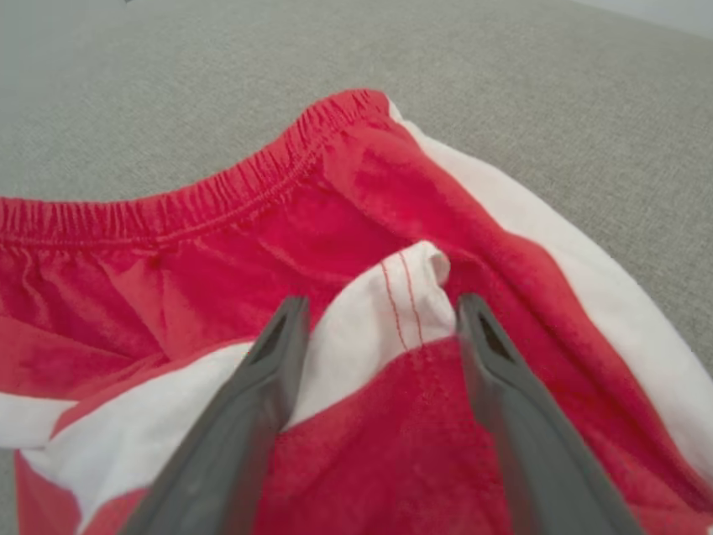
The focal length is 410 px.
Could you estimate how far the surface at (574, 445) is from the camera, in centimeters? Depth: 6.3 centimeters.
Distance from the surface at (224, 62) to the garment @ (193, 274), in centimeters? Roughly 18.6 centimeters in a straight line.
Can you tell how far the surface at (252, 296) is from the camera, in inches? Approximately 6.0 inches.
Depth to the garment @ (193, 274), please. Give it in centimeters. 16.0 centimeters from the camera.
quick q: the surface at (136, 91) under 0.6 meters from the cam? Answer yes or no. yes
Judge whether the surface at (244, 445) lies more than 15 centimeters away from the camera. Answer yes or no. no
